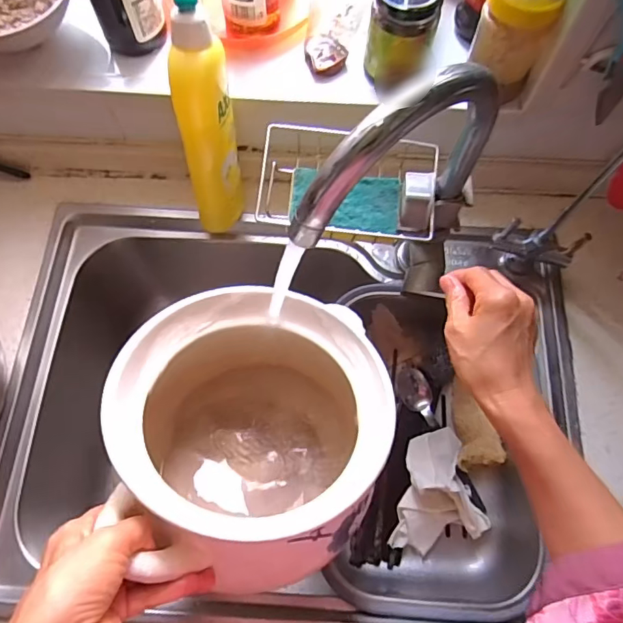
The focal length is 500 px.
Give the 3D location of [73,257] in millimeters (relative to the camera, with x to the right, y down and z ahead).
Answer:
(-293, -66, 621)

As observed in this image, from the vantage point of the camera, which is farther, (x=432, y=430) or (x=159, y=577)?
(x=432, y=430)

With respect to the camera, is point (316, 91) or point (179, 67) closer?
point (179, 67)

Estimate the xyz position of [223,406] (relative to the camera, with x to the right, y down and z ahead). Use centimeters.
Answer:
(-8.9, 9.7, 51.3)

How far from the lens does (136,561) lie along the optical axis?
0.311m

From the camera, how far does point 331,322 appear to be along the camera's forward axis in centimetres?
44.0

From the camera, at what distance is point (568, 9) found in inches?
17.68

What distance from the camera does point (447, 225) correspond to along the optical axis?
0.519 metres

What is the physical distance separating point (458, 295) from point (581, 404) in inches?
9.81

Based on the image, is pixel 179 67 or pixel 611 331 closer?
pixel 179 67

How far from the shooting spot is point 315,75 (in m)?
0.554

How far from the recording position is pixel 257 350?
1.780ft

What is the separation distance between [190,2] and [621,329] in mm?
570

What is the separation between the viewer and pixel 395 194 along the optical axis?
0.495m

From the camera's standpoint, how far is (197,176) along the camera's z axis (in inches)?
21.17

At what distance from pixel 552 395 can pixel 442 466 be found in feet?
0.487

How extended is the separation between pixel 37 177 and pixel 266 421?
0.448 m

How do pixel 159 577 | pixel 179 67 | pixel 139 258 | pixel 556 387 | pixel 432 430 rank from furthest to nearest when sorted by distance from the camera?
pixel 139 258 > pixel 432 430 > pixel 556 387 > pixel 179 67 > pixel 159 577

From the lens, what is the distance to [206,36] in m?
0.446

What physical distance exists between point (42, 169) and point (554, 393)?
2.258ft

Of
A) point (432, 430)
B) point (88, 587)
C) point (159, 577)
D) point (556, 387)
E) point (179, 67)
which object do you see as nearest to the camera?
point (88, 587)

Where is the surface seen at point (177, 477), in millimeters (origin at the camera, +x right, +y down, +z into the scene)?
(-125, 155, 471)

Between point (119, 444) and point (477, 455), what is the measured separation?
0.422 meters
